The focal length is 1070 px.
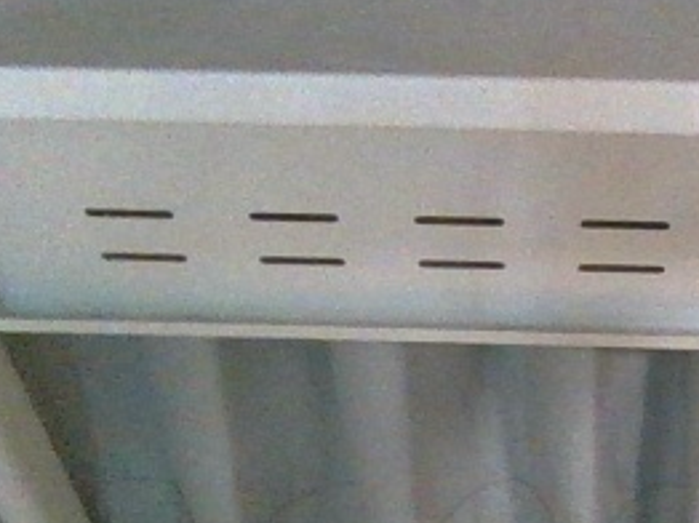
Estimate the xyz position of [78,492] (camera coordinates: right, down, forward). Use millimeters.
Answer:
(-194, 170, 807)

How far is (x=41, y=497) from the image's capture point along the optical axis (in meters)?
0.693

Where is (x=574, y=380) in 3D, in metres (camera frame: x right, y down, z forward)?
(0.146, 0.077, 0.676)

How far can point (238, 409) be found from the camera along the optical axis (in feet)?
2.442

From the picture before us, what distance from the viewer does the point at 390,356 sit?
26.74 inches

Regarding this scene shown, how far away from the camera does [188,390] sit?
0.713 metres

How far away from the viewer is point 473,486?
768 millimetres

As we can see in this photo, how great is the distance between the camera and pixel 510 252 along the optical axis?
21.90 inches

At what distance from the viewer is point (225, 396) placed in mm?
743

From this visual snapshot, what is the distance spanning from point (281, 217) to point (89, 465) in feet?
1.074

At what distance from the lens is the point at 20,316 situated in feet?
2.017

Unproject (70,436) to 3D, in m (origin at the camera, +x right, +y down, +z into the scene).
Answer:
(-0.193, 0.125, 0.787)

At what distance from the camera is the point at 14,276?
59.9 centimetres

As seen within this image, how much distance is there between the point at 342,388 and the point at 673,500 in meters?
0.255

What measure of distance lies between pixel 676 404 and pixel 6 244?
427 millimetres
